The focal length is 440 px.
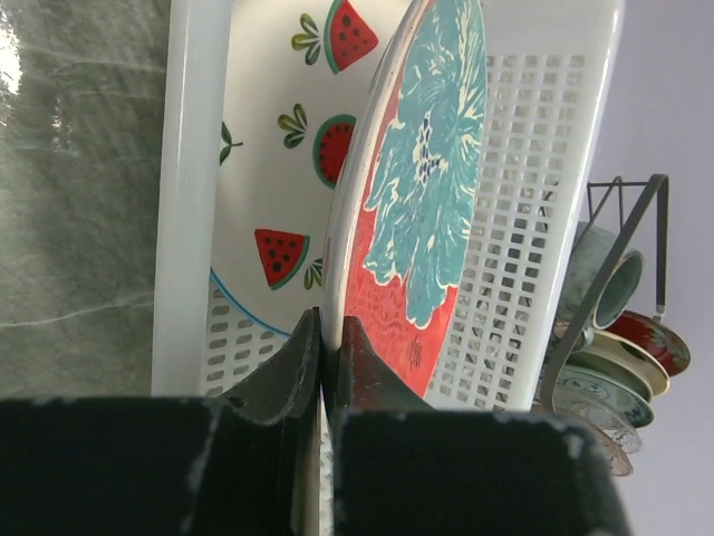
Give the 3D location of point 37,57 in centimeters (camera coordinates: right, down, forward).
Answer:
(-11.7, -7.8, 15.8)

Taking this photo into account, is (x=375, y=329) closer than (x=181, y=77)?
No

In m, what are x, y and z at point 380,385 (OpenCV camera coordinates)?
(0.005, 0.022, 0.085)

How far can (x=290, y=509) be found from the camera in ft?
0.227

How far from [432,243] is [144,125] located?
165mm

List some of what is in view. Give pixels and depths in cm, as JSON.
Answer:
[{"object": "watermelon-patterned dish", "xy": [273, 146], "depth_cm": 21.4}, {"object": "bin", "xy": [536, 223], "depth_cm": 28.6}]

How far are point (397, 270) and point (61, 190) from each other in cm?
14.9

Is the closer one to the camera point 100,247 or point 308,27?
point 100,247

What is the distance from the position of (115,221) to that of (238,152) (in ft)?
0.203

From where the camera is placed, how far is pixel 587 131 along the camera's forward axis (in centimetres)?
26.7

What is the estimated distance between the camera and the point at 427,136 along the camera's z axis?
0.688 ft

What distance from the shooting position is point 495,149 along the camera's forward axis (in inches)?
11.61

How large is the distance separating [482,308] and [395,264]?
12.1 centimetres

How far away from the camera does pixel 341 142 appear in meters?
0.243

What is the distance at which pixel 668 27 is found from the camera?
430 millimetres

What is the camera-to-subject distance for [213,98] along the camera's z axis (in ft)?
0.340

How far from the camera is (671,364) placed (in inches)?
20.59
